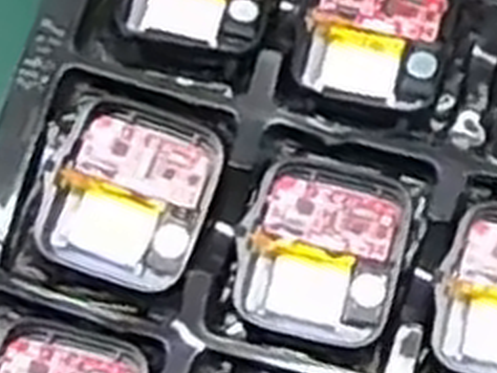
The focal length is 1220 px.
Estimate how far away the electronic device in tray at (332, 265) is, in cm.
28.6
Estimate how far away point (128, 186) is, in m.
0.284
